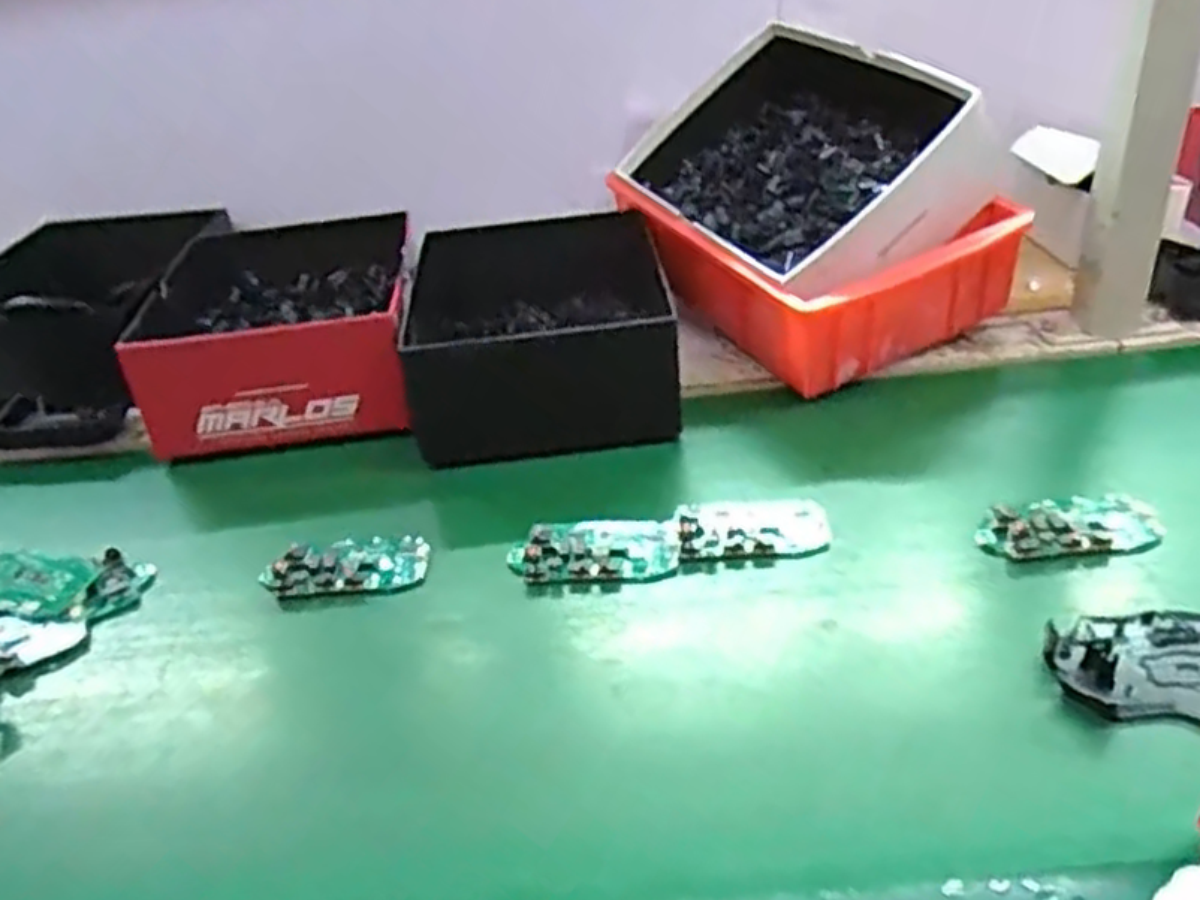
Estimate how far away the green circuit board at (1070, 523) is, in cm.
56.0
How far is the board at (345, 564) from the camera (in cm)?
58.7
